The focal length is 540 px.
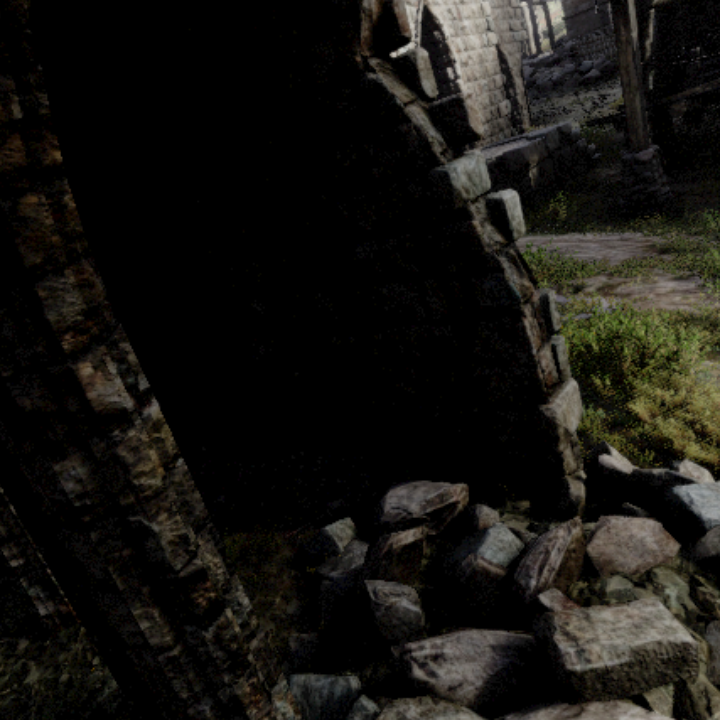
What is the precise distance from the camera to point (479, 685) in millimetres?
3026

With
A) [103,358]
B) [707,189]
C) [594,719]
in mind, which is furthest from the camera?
[707,189]

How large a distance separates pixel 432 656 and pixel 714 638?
1.41 metres

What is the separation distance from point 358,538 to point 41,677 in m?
2.85

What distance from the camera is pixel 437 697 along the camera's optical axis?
3.03 m

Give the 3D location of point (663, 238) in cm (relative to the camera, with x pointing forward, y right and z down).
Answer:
(940, 496, -204)

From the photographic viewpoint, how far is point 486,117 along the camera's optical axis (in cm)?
1639

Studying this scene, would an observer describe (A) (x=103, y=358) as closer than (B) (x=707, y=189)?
Yes

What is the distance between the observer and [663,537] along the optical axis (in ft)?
11.8

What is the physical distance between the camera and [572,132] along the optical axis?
15.0 meters

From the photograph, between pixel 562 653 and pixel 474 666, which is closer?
pixel 562 653

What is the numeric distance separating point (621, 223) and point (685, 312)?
15.4ft

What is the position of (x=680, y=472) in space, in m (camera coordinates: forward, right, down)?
(4.38, 2.38, 0.84)

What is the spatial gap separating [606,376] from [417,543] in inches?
114

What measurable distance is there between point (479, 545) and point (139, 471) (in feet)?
8.02

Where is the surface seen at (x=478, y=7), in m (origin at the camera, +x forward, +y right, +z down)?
(16.05, 3.44, -10.55)

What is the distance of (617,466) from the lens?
179 inches

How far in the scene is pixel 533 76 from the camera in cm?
2659

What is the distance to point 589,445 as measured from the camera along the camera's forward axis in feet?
17.5

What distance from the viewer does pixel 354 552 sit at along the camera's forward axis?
4.48 meters

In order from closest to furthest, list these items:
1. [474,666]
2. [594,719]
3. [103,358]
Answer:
[103,358] < [594,719] < [474,666]

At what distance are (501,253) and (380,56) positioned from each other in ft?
5.88
